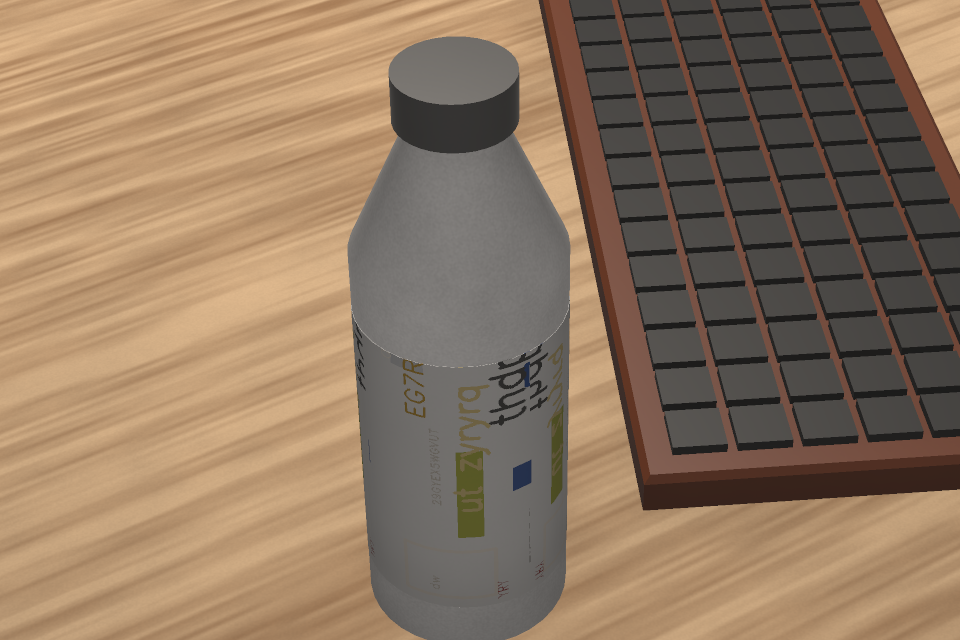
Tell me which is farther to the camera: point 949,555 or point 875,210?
point 875,210

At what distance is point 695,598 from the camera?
552mm

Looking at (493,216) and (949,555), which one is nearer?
(493,216)

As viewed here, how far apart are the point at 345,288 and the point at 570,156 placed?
0.106 meters

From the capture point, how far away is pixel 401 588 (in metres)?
0.535

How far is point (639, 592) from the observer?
21.81 inches

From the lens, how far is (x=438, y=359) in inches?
18.82

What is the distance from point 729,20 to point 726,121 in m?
0.068

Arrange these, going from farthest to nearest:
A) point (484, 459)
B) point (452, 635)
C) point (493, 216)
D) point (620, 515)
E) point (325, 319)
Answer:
point (325, 319), point (620, 515), point (452, 635), point (484, 459), point (493, 216)

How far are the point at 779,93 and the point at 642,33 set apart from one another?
2.52 inches

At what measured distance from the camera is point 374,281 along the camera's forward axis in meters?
0.476

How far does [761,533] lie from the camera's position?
0.571 meters

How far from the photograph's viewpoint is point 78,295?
26.14 inches

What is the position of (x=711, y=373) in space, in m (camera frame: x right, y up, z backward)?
(0.070, -0.016, -0.605)

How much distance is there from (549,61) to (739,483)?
0.836 feet

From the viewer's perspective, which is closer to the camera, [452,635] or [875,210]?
[452,635]

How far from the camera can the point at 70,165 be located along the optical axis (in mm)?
725

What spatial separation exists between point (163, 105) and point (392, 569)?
28.3 centimetres

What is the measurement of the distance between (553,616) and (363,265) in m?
0.126

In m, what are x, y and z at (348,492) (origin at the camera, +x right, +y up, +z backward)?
(-0.039, -0.051, -0.587)

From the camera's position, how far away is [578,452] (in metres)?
0.599

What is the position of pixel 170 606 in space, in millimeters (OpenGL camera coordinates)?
(-85, -79, -553)

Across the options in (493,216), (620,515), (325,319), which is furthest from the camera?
(325,319)
